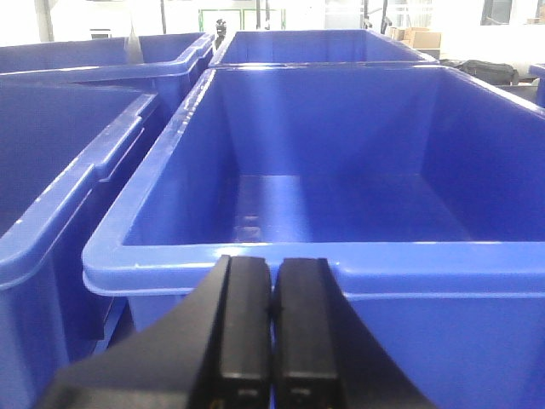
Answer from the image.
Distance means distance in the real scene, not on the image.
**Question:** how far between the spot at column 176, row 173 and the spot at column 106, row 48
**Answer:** About 23.3 inches

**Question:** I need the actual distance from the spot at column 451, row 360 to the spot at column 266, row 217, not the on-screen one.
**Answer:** About 13.7 inches

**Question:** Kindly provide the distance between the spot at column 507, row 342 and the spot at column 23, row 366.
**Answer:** About 10.2 inches

